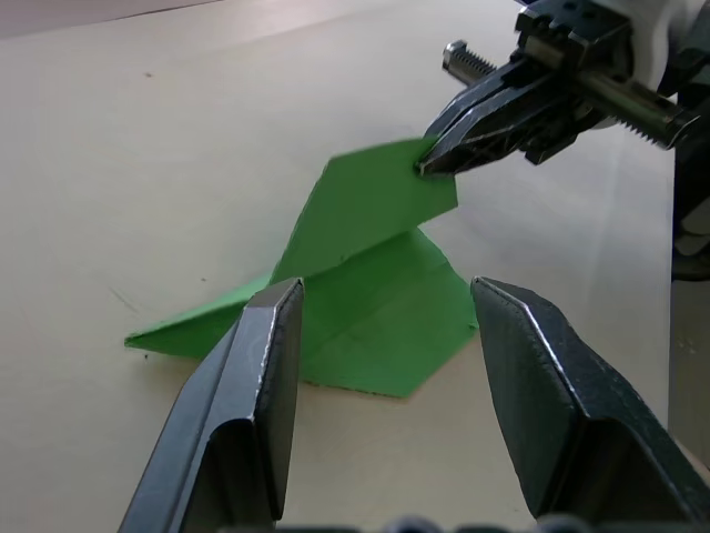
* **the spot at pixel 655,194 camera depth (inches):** 13.0
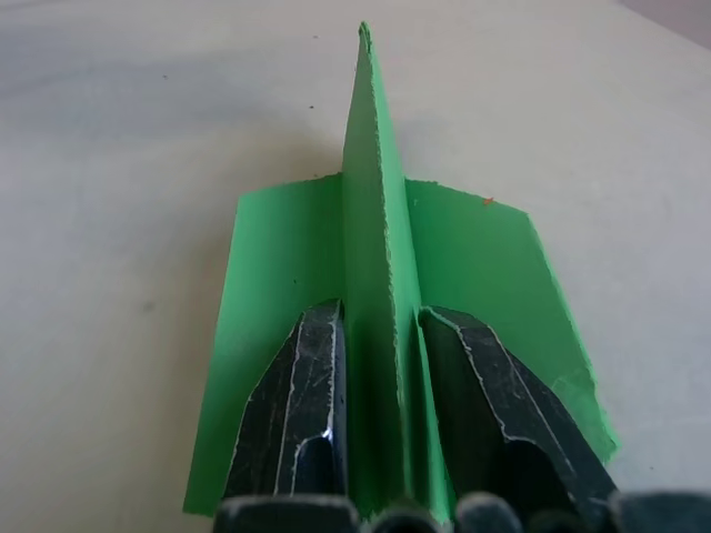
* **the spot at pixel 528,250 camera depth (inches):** 4.7
